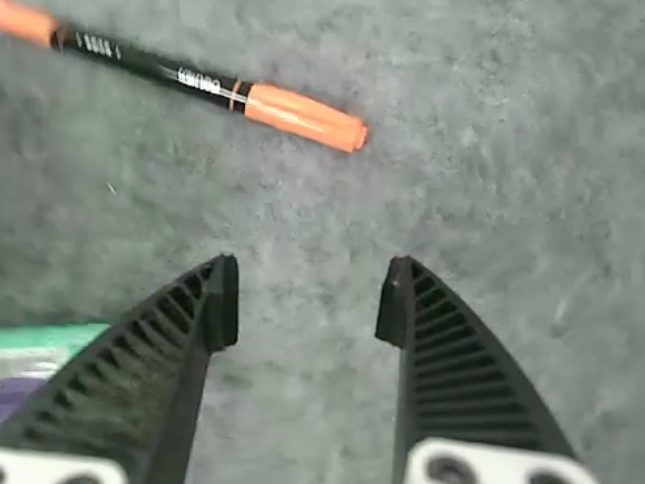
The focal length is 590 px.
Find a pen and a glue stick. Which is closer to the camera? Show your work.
Pen: pixel (178, 75), depth ≈ 20.7 cm
Glue stick: pixel (16, 353), depth ≈ 18.0 cm
Compare the depths: 18.0 < 20.7
Answer: glue stick
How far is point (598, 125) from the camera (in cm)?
19.9
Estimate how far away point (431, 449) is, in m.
0.08
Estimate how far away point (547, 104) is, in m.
0.20
